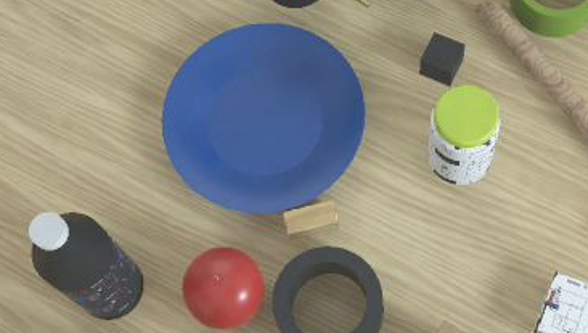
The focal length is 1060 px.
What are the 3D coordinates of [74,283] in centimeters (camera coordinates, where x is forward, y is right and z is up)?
(94.6, -19.4, -10.3)

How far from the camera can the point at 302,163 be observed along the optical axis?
3.678 feet

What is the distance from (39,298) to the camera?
3.620 feet

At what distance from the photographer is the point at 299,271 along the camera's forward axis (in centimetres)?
103.9

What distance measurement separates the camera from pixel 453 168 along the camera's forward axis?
105.1cm

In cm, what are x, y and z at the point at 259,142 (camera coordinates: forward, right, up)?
(113.4, -3.7, 2.6)

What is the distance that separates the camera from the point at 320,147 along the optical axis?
3.687ft

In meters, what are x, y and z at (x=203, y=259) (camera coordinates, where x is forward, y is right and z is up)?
(1.031, -0.088, -0.090)

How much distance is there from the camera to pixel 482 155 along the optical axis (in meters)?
1.024

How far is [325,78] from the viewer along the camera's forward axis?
1.144 meters

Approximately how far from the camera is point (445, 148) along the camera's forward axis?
1014mm

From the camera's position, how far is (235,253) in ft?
3.399
